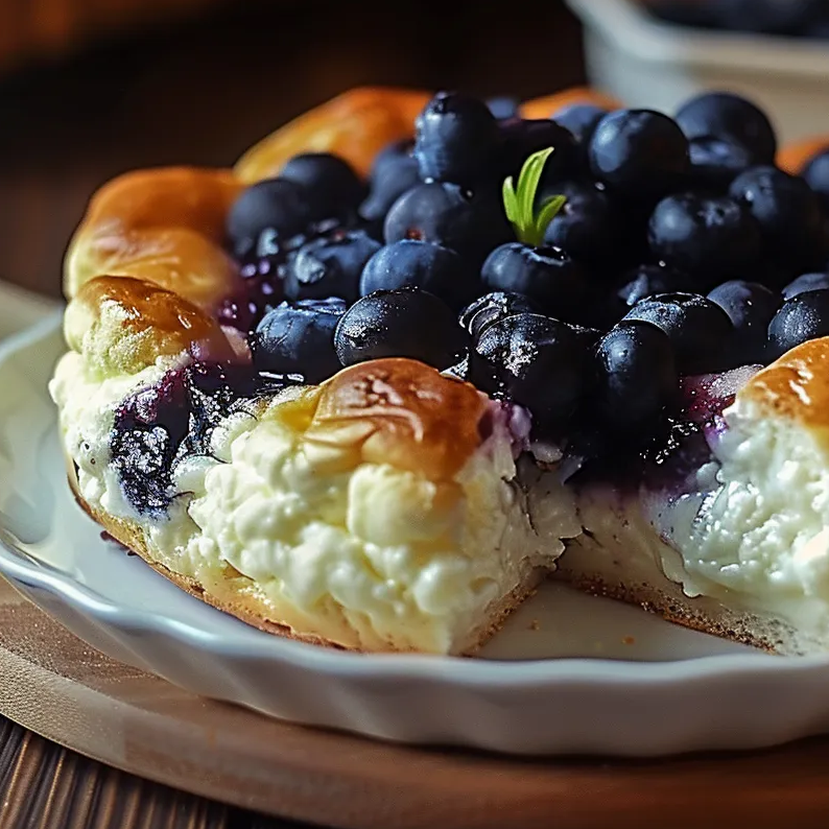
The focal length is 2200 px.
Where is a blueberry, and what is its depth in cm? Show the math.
Pixel: (401, 330)
Endpoints: (336, 328), (466, 332)
Span in the image = √((466 - 336)² + (332 - 328)²) = 130 px
Real span ≈ 1.6 cm
Distance = focal length × real span / span in the image = 2200 × 1.6 / 130 = 27.1 cm
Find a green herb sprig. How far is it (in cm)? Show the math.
Pixel: (527, 200)
Endpoints: (527, 245), (534, 154)
Span in the image = √((534 - 527)² + (245 - 154)²) = 91 px
Real span ≈ 1.2 cm
Distance = focal length × real span / span in the image = 2200 × 1.2 / 91 = 29.0 cm
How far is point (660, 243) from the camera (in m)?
0.301
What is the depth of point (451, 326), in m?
0.281
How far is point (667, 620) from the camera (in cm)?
28.0
